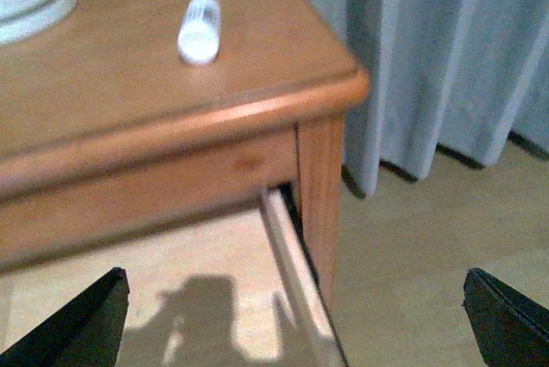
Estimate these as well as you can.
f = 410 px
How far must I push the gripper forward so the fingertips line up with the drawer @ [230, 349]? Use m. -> 0.169 metres
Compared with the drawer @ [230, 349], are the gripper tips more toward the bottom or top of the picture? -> Top
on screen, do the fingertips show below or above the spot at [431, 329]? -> Above
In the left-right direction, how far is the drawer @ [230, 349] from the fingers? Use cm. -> Left by 3.4 centimetres
